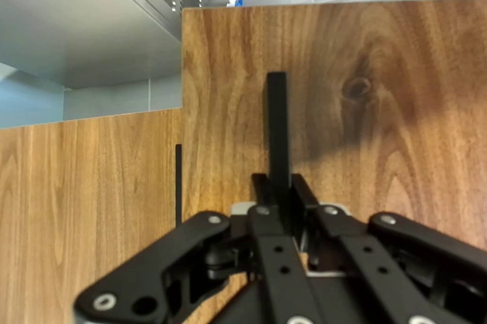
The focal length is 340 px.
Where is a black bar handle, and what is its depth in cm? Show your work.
Pixel: (277, 119)
Opposite edges: (274, 71), (280, 196)
Apparent size = sqrt((280 - 274)^2 + (196 - 71)^2) = 125 px
Physical size: about 5.7 cm
Depth = focal length * physical size / apparent size = 340 * 5.7 / 125 = 15.5 cm
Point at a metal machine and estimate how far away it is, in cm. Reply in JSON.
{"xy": [66, 40], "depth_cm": 61.1}
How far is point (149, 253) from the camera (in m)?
0.10
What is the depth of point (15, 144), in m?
0.52
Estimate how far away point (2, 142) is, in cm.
53.0
